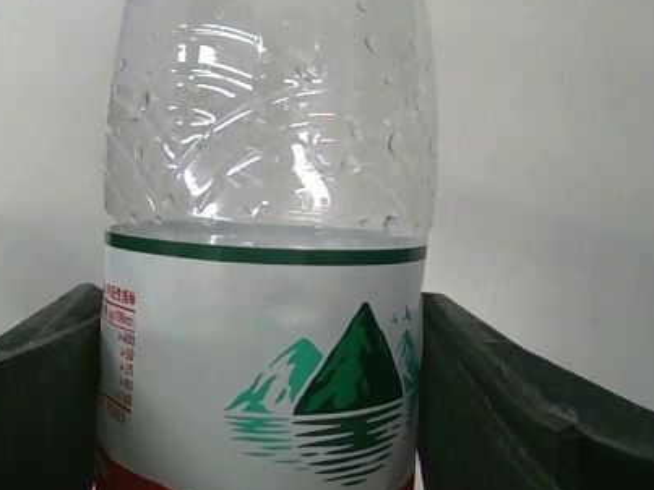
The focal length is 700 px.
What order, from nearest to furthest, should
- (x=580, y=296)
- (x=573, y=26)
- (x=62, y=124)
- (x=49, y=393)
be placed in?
(x=49, y=393)
(x=580, y=296)
(x=573, y=26)
(x=62, y=124)

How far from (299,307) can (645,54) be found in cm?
34.4

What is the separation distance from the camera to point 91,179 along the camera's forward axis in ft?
1.415

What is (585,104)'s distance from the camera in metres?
0.377

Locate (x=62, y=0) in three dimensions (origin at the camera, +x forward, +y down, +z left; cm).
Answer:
(46.5, -17.0, 18.4)

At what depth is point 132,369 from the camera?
0.338 ft

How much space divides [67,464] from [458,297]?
11.10 inches

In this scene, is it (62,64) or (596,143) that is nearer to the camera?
(596,143)

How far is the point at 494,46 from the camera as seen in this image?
1.292ft

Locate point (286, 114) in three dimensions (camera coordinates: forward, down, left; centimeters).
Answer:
(10.8, -2.0, 0.6)

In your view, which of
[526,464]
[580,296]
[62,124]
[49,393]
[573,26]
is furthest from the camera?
[62,124]

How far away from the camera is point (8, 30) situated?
46.9cm

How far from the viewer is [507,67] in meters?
0.390

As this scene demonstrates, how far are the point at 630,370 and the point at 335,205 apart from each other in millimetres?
286

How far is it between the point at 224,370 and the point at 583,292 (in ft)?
0.980

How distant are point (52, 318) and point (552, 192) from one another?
306 mm

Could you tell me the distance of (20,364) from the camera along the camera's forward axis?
0.307 feet

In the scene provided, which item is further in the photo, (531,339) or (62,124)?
(62,124)

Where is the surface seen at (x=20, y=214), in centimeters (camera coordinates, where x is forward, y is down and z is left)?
(43.7, -1.9, 19.8)

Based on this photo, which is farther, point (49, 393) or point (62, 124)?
point (62, 124)

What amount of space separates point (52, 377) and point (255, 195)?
4.1 centimetres

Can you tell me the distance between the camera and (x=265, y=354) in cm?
9.6

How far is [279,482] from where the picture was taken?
0.095 meters
